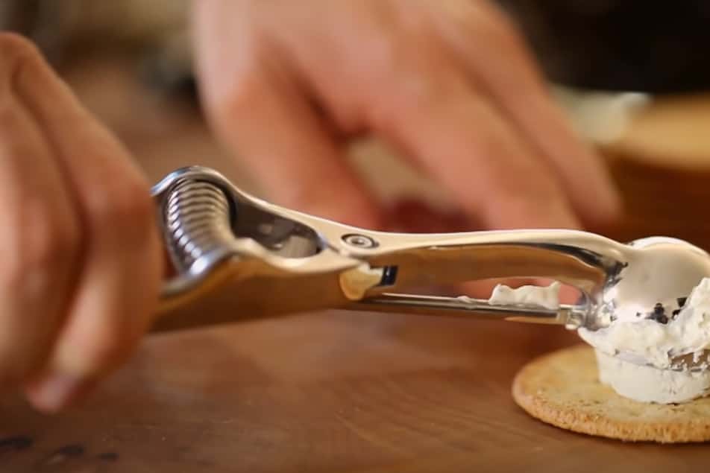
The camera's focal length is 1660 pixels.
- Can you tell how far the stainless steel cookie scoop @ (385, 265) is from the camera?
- 33.8 cm
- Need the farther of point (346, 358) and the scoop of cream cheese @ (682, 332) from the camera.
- Point (346, 358)
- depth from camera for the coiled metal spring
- 32.5 cm
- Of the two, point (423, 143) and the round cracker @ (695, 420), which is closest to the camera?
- The round cracker @ (695, 420)
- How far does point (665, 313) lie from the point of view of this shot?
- 36.1 cm
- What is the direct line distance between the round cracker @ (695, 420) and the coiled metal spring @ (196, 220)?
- 11.6 cm
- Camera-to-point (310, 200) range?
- 49.1 cm
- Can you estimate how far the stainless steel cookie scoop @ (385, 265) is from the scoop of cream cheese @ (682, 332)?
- 6.9 cm
